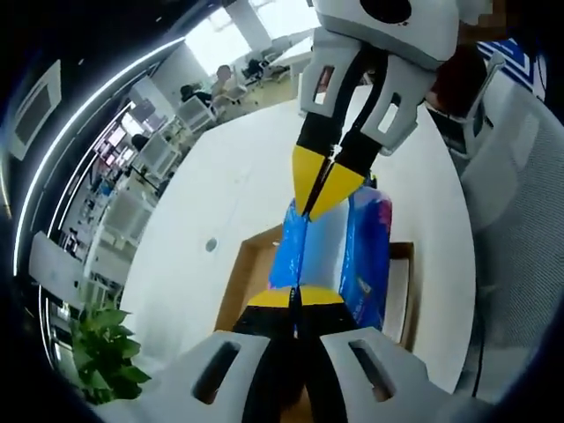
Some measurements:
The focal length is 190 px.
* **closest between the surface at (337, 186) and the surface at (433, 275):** The surface at (337, 186).
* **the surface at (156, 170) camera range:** 2.031 m.
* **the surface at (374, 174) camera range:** 0.379 m.
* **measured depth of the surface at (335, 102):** 0.097 m.
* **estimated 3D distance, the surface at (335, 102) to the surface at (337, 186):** 0.051 m.
